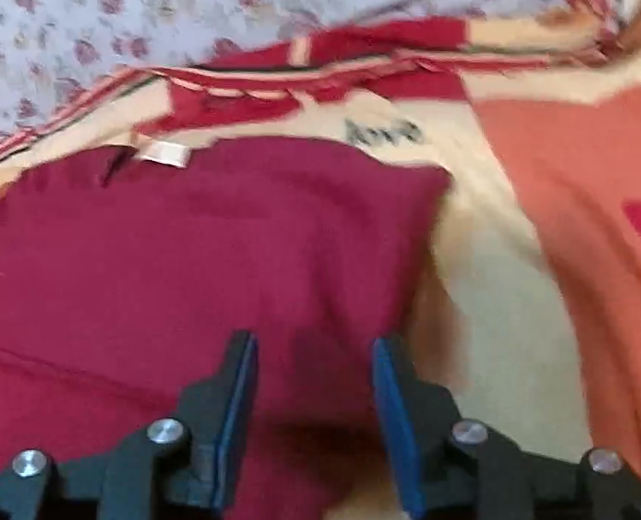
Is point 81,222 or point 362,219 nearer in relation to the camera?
point 362,219

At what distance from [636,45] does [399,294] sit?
27.4 centimetres

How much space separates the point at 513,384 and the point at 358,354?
2.49 inches

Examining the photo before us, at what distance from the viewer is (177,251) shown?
9.10 inches

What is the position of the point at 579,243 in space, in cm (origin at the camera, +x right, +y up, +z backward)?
(12.0, 0.6, -18.8)

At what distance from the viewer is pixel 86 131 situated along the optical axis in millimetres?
408

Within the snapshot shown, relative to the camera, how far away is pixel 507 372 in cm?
16.8

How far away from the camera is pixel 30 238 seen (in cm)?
29.3

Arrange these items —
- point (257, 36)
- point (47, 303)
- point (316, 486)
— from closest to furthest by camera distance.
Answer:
point (316, 486), point (47, 303), point (257, 36)

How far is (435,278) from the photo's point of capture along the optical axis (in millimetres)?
207

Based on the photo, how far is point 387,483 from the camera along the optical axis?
15.6 cm

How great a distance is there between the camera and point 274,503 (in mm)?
149

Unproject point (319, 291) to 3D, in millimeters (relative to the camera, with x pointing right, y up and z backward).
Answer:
(0, -13, -191)

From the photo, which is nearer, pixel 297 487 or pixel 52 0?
pixel 297 487

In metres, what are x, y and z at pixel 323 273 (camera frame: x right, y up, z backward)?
(0.001, -0.006, -0.197)

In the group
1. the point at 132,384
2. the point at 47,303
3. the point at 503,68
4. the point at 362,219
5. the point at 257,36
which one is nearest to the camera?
the point at 132,384

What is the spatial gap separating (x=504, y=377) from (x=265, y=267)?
0.371 ft

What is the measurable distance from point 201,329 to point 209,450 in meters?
0.12

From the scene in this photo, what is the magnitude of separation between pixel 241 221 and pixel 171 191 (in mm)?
76

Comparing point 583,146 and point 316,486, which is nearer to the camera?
point 316,486

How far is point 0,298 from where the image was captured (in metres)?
0.25

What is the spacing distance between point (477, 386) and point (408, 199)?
0.306 feet

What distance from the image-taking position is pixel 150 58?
38.6cm
